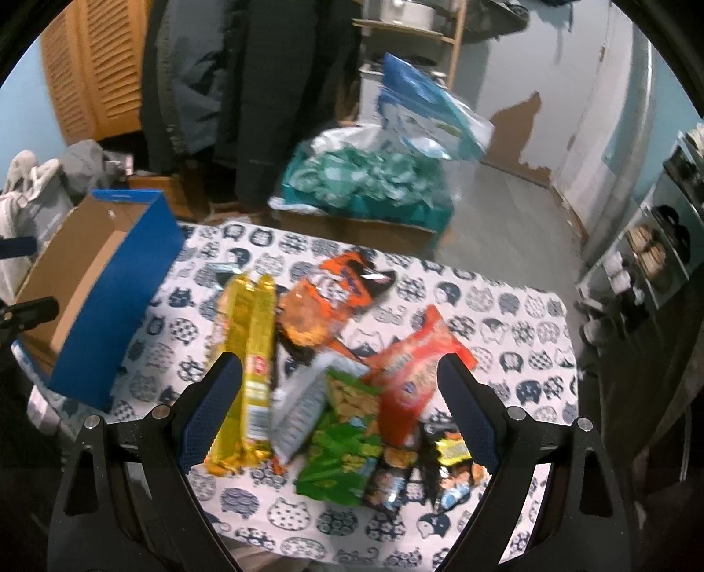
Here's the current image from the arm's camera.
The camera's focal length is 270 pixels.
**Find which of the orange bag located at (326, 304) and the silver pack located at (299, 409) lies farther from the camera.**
It's the orange bag.

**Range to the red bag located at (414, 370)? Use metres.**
Somewhere near 0.280 m.

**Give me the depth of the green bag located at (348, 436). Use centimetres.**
Approximately 20.4 cm.

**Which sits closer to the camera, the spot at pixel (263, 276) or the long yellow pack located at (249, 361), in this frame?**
It's the long yellow pack located at (249, 361).

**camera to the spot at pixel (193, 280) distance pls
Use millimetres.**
It's roughly 342 mm from the lens.

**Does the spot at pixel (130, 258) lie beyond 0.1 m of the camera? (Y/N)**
Y

